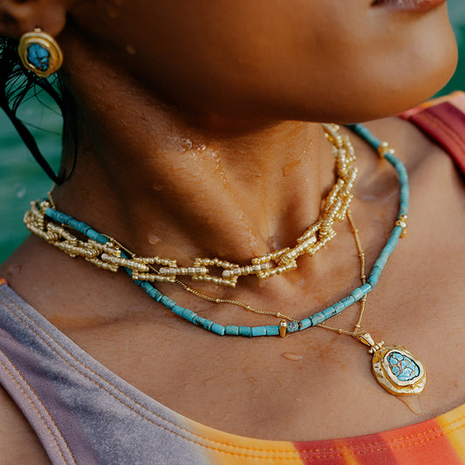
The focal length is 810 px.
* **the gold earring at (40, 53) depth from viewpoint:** 35cm
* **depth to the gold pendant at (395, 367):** 37cm
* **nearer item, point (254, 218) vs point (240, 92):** point (240, 92)
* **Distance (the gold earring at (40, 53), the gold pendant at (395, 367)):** 21cm
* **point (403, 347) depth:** 38cm
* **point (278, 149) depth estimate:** 41cm
